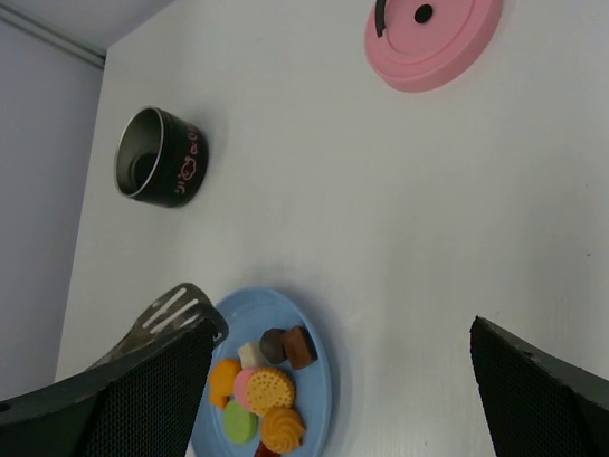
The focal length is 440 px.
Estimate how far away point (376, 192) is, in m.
0.390
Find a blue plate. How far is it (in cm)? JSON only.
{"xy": [251, 311], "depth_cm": 44.6}
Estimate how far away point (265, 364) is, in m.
0.425
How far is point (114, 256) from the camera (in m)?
0.674
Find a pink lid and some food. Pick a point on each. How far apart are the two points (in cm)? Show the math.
Pink lid: at (435, 34), depth ≈ 35.8 cm
Food: at (281, 425), depth ≈ 38.5 cm
Difference across the image ≈ 35.7 cm
Depth difference = 38.5 - 35.8 = 2.7 cm
Total distance = √(difference across the image² + depth difference²) = √(35.7² + 2.7²) = 35.8 cm
